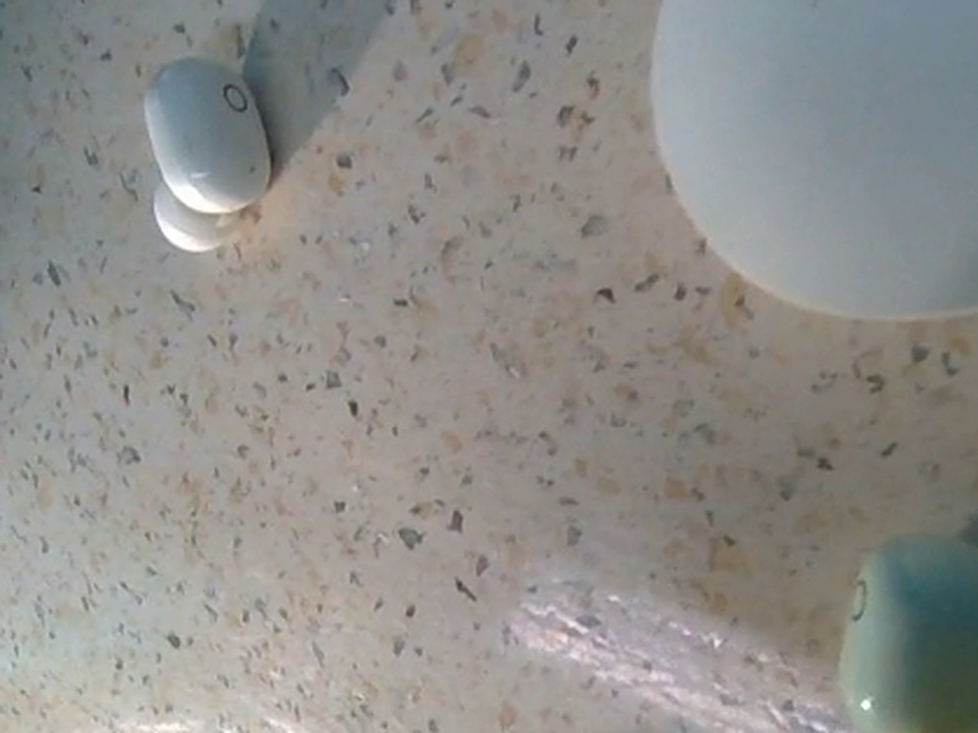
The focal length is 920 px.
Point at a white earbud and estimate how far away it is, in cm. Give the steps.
Location: (208, 131)
Edge pixels: (199, 59), (219, 245)
Size in pixels = sqrt((219 - 199)^2 + (245 - 59)^2) = 187 px
Actual size ≈ 2.6 cm
Distance = focal length * actual size / size in pixels = 920 * 2.6 / 187 = 12.8 cm
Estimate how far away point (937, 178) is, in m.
0.065
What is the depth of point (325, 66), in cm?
12.7
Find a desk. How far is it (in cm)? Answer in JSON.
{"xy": [521, 442], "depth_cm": 12.1}
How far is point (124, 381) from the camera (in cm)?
16.9
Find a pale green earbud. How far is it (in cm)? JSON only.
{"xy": [920, 640], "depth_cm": 8.6}
